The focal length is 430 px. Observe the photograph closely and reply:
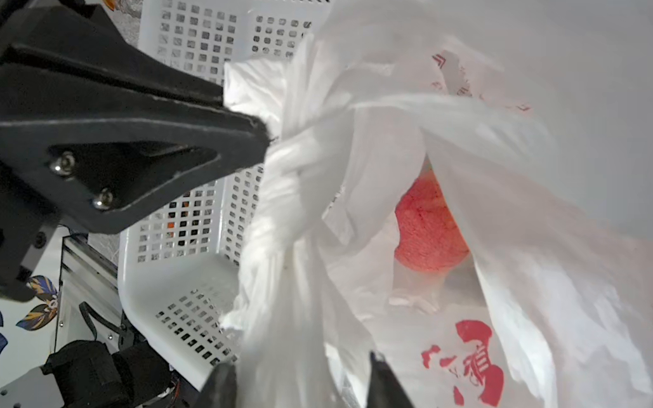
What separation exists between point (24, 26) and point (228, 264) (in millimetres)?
387

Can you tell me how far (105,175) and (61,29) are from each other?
0.153 ft

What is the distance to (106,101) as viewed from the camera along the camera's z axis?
12.1 cm

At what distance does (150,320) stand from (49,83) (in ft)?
1.145

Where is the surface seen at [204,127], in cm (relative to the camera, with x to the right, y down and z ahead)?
(-3.8, -2.2, 12.6)

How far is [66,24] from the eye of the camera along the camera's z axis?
0.128 m

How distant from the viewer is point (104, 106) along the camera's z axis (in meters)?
0.120

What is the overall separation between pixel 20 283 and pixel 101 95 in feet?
0.232

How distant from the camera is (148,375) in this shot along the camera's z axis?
1.722ft

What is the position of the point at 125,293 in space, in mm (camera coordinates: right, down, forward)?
(-208, 83, 440)

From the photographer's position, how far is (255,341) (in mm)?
102

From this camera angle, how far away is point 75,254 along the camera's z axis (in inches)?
27.19

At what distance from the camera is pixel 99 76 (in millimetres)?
128

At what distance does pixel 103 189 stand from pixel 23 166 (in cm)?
2.5

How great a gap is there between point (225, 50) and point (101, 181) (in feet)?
1.049

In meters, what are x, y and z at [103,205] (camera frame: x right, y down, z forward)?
(-0.078, 0.000, 0.144)

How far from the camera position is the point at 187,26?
393 mm

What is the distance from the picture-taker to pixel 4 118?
4.35 inches
